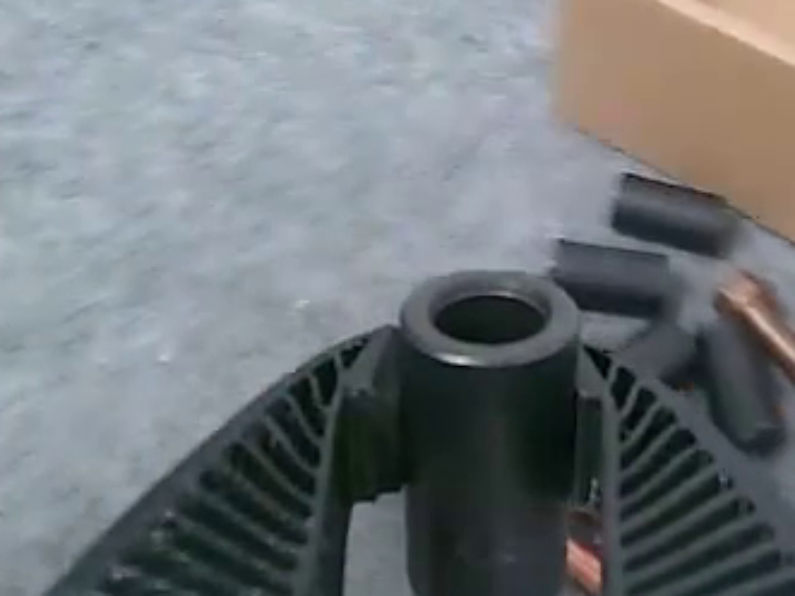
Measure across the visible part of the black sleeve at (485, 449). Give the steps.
Physical span ≈ 2.0 cm
Opposite edges: (399, 449), (575, 449)
Apparent span = 575 − 399 = 176 px
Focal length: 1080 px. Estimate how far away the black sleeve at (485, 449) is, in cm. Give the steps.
Depth = focal length × physical span / apparent span = 1080 × 2.0 / 176 = 12.3 cm
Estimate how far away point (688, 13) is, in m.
0.301
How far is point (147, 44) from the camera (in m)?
0.371
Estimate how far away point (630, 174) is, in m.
0.331
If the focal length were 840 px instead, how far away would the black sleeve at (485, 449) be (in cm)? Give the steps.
Depth = focal length × physical span / apparent span = 840 × 2.0 / 176 = 9.5 cm
